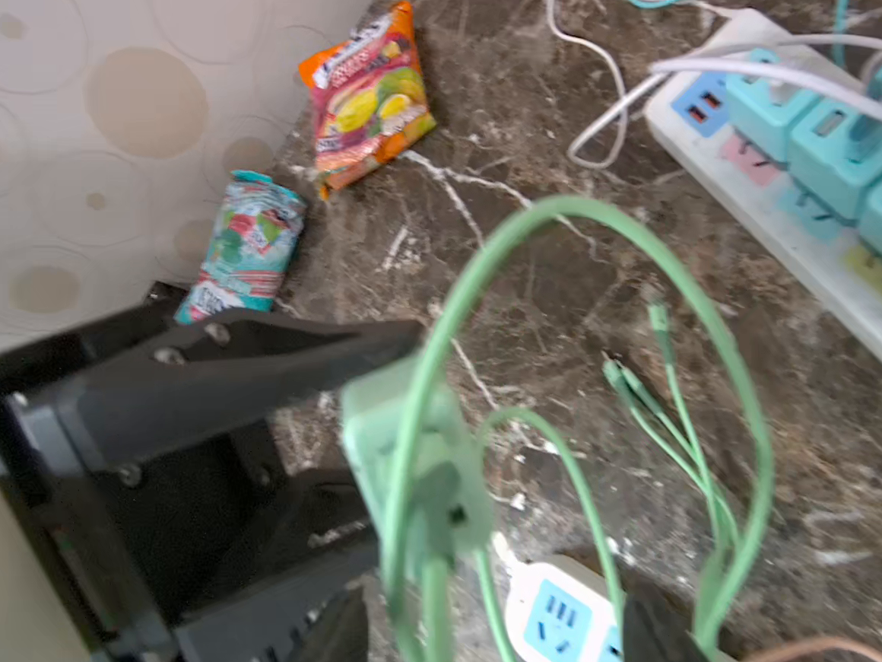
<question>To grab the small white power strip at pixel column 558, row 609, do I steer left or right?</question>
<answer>Hmm, right.</answer>
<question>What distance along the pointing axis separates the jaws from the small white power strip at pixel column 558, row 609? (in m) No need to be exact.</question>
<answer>Around 0.12 metres forward.</answer>
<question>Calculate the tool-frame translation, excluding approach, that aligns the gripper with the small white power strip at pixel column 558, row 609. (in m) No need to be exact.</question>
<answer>Move the gripper 0.04 metres right and 0.17 metres down.</answer>
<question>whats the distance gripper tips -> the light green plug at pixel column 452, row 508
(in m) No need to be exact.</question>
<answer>About 0.03 metres straight-line.</answer>
